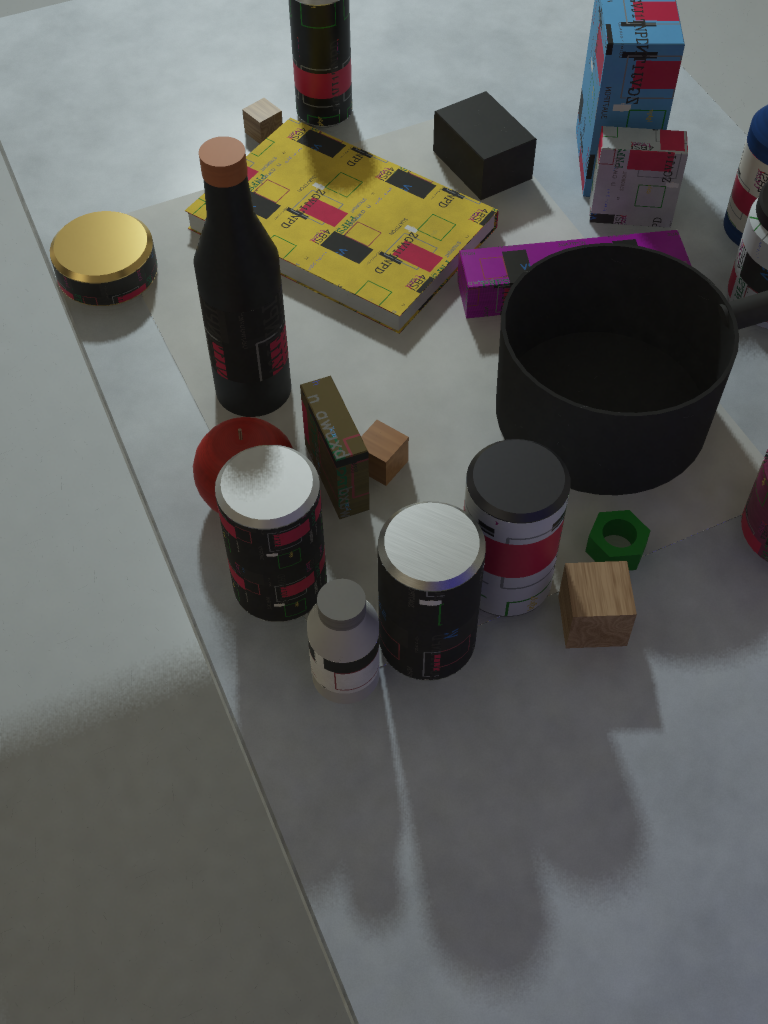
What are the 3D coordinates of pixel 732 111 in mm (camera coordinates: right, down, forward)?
(633, -728, 2301)

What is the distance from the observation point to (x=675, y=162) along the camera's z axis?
1050mm

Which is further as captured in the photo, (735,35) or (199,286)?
(735,35)

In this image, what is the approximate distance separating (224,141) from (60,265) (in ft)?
0.890

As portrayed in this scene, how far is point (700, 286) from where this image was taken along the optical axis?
37.16 inches

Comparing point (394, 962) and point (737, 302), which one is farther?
point (737, 302)

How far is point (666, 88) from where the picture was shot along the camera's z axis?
1.037 meters

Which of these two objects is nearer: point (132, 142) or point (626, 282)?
point (626, 282)

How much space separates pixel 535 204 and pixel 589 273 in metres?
0.173

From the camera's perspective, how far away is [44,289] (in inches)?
80.59

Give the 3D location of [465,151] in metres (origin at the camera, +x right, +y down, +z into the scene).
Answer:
(0.072, -0.317, 1.113)

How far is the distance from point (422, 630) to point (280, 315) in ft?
0.890

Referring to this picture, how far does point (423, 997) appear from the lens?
0.734 metres

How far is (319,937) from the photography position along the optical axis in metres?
0.760

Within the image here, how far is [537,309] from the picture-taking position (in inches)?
38.84

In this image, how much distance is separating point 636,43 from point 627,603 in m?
0.464

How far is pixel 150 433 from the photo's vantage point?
97.7 cm

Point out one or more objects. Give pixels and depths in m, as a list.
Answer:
- box (484, 145): 1.102 m
